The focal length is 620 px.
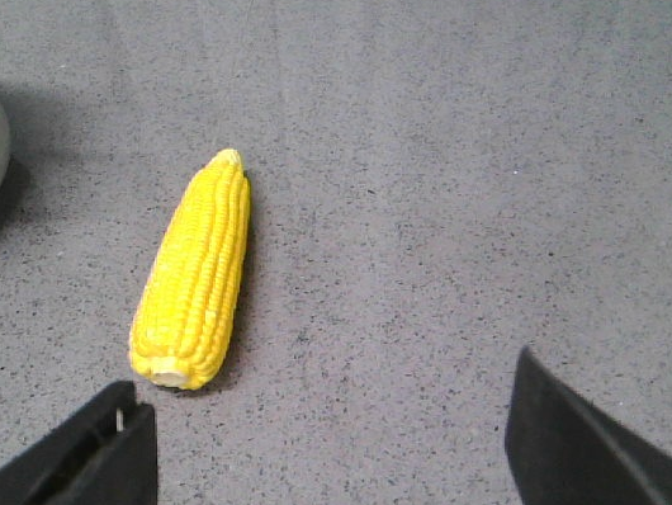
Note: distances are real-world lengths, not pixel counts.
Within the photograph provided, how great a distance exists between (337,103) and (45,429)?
33.5 cm

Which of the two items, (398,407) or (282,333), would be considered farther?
(282,333)

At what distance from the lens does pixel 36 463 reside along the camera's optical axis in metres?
0.083

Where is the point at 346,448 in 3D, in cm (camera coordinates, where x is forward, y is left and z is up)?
(31.5, -0.5, -9.8)

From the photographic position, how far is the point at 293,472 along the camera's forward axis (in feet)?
1.005

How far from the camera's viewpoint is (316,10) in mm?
639

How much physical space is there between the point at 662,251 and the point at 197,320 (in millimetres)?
296

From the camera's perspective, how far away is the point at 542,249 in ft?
1.347

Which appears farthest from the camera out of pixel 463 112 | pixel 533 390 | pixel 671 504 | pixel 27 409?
pixel 463 112

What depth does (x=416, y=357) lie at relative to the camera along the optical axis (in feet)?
1.157

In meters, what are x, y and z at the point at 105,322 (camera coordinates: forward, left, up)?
(0.368, 0.137, -0.042)

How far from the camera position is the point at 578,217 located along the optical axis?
0.431 m

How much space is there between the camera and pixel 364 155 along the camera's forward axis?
0.478 m

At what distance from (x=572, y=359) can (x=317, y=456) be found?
15.2 centimetres

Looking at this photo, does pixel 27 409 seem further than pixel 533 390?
Yes

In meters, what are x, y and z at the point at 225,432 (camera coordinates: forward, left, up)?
(0.321, 0.057, -0.092)

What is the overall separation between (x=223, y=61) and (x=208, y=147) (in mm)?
128

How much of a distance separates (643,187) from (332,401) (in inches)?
11.02

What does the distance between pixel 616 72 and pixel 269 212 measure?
0.341 meters

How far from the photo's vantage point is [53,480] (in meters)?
0.080

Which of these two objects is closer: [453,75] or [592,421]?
[592,421]

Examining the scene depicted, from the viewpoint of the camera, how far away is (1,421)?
1.059 feet

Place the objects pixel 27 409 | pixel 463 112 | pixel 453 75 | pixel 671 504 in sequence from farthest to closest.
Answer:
pixel 453 75 → pixel 463 112 → pixel 27 409 → pixel 671 504
